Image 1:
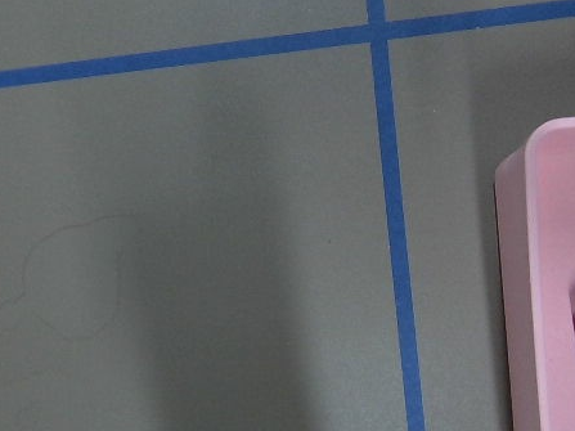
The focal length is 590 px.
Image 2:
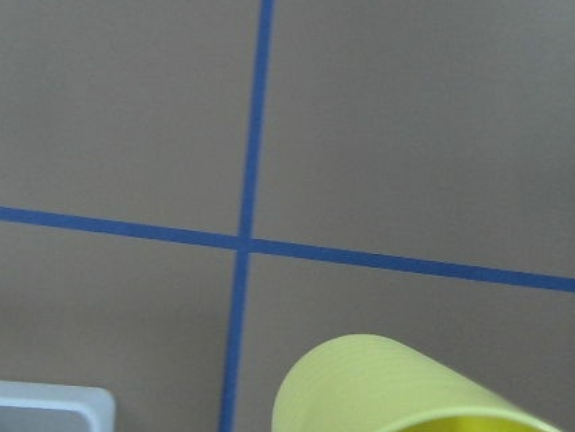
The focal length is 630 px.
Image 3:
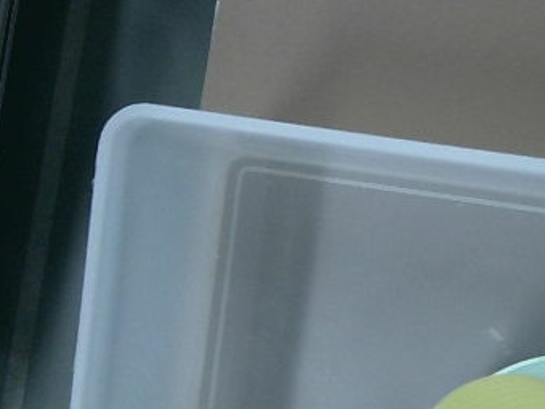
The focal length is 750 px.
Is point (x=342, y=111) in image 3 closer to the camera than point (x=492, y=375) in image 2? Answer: yep
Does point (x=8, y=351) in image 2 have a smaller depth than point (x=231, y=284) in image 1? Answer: nope
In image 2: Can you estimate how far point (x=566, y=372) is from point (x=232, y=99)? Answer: ~306 mm
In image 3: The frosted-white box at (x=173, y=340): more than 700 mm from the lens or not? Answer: nope
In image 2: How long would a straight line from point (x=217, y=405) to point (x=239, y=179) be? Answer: ~158 mm
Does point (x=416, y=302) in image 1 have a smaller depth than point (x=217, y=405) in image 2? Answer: yep
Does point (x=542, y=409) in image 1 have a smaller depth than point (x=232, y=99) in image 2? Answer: yep
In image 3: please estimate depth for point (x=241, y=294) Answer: ~340 mm
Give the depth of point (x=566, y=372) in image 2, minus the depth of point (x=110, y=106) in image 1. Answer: 100 mm
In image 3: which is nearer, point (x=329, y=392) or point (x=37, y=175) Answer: point (x=329, y=392)
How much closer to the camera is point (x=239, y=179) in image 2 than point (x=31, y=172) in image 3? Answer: 828 mm
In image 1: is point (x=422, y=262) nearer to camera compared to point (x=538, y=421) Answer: nope
